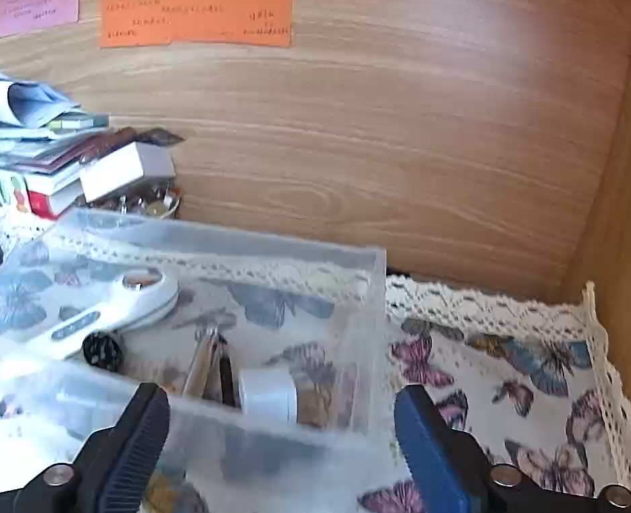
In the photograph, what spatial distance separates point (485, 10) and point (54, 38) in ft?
1.450

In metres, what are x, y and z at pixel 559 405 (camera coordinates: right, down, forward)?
(0.190, 0.109, 0.266)

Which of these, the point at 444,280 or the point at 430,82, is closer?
the point at 430,82

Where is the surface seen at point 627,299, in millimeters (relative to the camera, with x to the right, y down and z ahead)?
(250, 27, 263)

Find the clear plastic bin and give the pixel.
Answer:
[359,329]

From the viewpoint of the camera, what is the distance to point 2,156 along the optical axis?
11.91 inches

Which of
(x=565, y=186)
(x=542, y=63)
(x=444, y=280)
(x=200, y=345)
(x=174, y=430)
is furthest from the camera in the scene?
(x=444, y=280)

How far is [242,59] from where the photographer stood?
0.353 meters

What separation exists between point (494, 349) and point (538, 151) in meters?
0.185

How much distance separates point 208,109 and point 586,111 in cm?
36.1

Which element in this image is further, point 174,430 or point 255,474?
point 255,474

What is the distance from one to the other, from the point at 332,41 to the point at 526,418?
1.108 feet

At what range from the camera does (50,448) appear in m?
0.191

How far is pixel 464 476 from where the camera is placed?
0.233ft

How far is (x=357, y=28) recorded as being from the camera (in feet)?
1.060

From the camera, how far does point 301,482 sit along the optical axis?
0.205 m

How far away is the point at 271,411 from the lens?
0.697 feet

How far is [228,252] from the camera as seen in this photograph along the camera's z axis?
341mm
